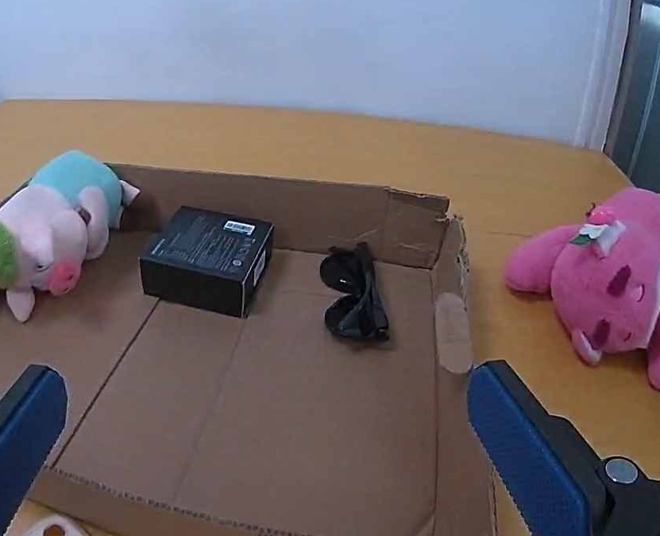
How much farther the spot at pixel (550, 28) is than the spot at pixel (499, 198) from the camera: 11 centimetres.
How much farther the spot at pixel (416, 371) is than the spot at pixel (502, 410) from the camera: 29 centimetres.
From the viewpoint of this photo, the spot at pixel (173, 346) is 38 centimetres away.
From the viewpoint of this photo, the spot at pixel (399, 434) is 34 centimetres away.
